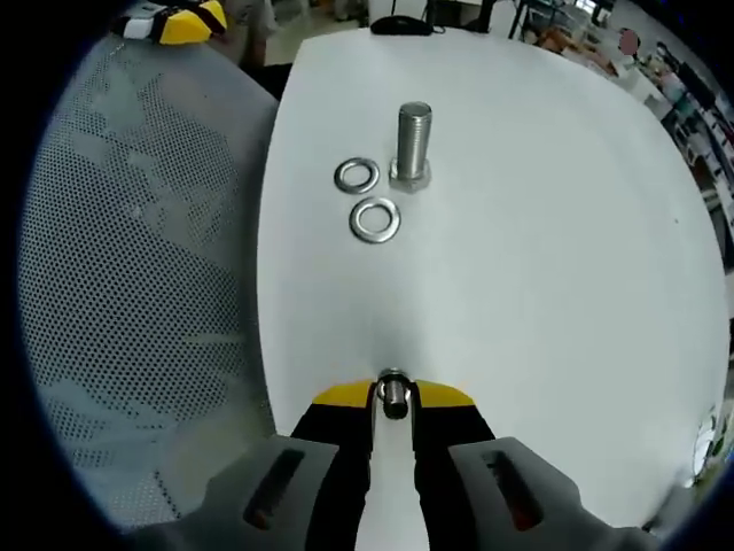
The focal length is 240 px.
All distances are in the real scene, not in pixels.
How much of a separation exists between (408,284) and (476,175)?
11.1 cm

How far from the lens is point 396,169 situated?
16.8cm

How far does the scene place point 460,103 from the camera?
209 millimetres

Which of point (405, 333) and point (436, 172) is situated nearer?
point (405, 333)

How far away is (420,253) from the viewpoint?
165mm

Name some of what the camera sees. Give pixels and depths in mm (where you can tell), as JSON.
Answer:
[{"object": "grey mesh chair", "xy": [139, 288]}, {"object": "upright silver threaded stud", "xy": [413, 142], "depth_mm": 131}, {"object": "small silver metal washer", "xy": [395, 394]}, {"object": "white counter", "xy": [516, 253], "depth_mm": 163}]

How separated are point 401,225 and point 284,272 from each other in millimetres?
90

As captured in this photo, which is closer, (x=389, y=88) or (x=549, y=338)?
(x=549, y=338)

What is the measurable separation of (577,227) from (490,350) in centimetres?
14.5

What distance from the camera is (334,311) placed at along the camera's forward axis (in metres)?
0.156

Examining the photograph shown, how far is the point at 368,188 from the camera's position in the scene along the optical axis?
0.583 ft

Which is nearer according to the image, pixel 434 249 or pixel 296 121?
pixel 434 249

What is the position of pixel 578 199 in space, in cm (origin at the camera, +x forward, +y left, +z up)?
(17.7, -19.6, 7.6)

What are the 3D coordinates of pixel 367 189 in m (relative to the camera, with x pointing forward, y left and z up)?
(0.178, 0.012, 0.065)

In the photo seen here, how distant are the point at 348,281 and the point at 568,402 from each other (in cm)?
19.9

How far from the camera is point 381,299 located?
0.157 m

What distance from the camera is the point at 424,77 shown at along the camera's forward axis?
224 millimetres

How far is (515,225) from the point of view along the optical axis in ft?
0.554
